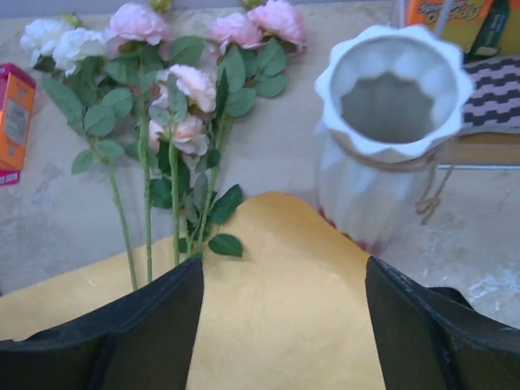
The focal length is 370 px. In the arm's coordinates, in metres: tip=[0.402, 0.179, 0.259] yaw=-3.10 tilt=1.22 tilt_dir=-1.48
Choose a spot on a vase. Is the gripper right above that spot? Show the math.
Vase: at (394, 130)
Going straight down, the gripper lands at: (318, 318)
Error right in the image: about 0.060 m
Error up in the image: about 0.094 m
Image right, in the arm's axes = (cos(yaw), sin(yaw)) = (cos(-3.10), sin(-3.10)) = (-0.999, -0.042)
Image up, in the arm's axes = (-sin(yaw), cos(yaw)) = (0.042, -0.999)
Move = error right * image right + error up * image up = 0.060 * (-0.999, -0.042) + 0.094 * (0.042, -0.999) = (-0.056, -0.096) m
Goal = tip + move = (0.402, 0.179) + (-0.056, -0.096) = (0.346, 0.083) m
Length of the move = sqrt((-0.056)^2 + (-0.096)^2) = 0.111 m
Lined up (within 0.02 m)? 0.111 >= 0.02, so no
